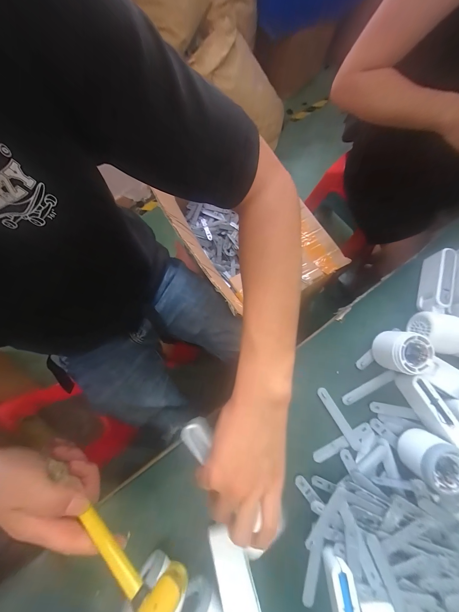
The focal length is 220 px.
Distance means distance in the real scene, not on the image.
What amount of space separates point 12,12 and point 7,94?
0.077 meters

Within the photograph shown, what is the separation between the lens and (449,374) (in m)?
0.317

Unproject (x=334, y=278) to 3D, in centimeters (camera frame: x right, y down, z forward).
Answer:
(51.4, -13.5, 107.9)

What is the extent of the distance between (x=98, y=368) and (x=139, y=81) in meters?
0.490

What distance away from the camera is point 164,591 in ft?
0.608

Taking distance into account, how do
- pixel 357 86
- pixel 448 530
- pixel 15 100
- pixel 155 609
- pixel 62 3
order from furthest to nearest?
pixel 357 86 → pixel 448 530 → pixel 15 100 → pixel 155 609 → pixel 62 3

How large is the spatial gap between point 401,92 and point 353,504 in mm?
674

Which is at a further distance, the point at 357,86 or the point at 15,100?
the point at 357,86

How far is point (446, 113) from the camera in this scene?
40.1cm

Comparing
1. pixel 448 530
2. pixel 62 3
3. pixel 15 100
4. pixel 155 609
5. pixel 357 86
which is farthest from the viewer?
pixel 357 86

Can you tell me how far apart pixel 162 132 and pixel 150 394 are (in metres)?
0.508

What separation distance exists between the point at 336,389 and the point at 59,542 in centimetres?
36.1

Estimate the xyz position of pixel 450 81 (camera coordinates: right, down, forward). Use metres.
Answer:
(0.412, -0.418, 0.411)

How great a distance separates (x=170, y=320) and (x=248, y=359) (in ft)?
1.031

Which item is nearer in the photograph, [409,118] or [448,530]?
[448,530]

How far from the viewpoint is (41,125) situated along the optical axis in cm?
23.5

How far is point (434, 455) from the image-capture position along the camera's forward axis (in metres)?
0.273

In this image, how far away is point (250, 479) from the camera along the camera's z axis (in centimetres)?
20.8

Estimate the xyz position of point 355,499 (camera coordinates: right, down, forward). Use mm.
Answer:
(168, 259, 295)

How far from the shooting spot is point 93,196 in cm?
30.7

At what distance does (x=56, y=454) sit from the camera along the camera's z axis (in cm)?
24.9

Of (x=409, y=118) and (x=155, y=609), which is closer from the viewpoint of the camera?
(x=155, y=609)

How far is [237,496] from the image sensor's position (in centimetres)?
21.1
